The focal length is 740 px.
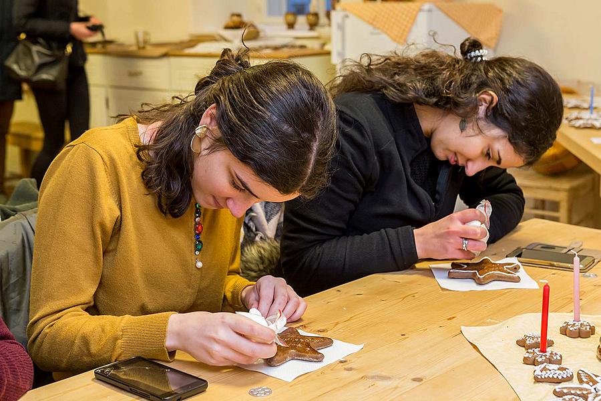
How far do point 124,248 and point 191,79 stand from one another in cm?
375

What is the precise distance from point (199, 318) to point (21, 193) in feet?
2.30

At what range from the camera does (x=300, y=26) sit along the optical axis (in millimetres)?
5410

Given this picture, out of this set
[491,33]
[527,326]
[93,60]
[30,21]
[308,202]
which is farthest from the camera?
[93,60]

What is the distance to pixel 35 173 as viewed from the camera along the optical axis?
3.82 metres

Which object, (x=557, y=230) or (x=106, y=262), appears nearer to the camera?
(x=106, y=262)

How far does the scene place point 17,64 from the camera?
11.8 feet

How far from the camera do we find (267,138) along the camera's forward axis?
1.18m

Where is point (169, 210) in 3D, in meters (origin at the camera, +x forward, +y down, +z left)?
(1.34, 0.02, 0.24)

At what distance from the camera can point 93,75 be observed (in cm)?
564

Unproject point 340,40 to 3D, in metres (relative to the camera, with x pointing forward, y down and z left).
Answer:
(4.38, -0.95, -0.23)

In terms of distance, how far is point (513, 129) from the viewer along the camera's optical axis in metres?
1.68

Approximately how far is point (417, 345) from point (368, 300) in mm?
233

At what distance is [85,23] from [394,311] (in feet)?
9.54

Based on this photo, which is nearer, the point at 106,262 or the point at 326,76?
the point at 106,262

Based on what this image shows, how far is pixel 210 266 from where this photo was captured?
4.82ft

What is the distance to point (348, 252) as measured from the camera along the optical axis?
1669mm

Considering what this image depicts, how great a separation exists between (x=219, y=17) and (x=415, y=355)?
15.8 feet

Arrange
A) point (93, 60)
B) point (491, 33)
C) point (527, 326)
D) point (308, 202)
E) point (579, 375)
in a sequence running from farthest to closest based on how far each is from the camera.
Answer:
point (93, 60) → point (491, 33) → point (308, 202) → point (527, 326) → point (579, 375)

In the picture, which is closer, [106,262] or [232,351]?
[232,351]

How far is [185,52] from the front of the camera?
4.89m

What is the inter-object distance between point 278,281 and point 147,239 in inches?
9.9

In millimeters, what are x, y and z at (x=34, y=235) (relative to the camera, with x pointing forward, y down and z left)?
(1351, 64, 485)
